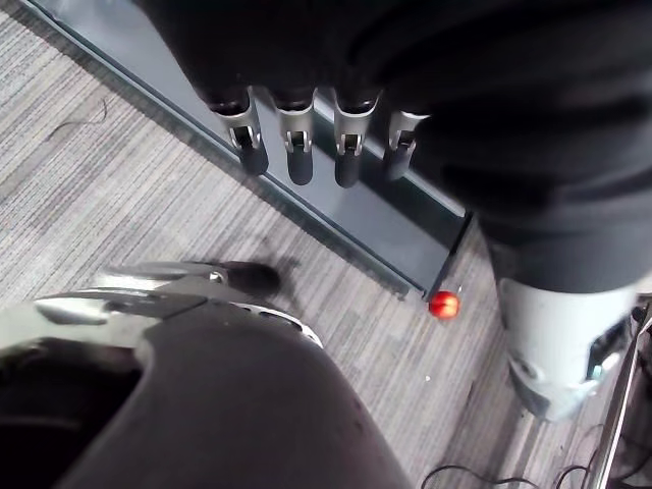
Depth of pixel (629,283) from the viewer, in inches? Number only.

3.2

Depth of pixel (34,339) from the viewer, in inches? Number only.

4.4

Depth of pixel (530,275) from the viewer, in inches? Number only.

3.4

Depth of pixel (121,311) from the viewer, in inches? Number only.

5.4

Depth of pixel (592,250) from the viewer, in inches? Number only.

2.9

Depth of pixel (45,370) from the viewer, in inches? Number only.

3.9

